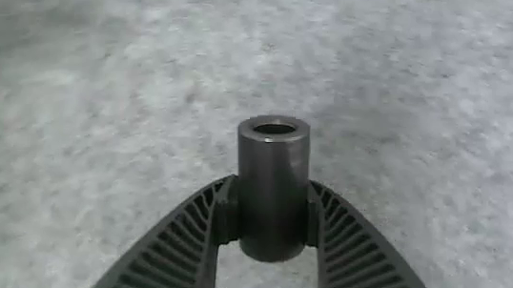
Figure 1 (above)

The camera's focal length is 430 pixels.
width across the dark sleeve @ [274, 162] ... 19 millimeters
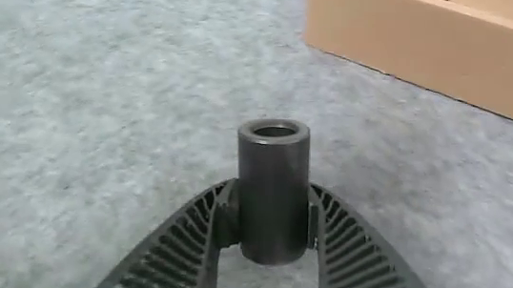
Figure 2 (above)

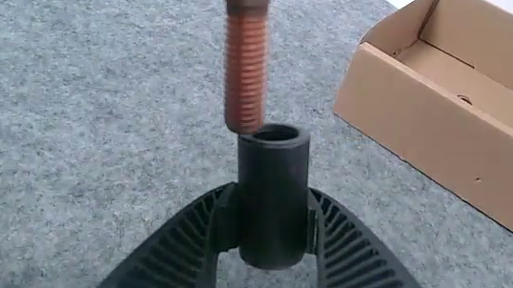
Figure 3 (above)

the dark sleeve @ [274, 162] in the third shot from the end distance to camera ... 117 millimeters
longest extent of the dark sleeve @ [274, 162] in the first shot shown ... 44 millimeters
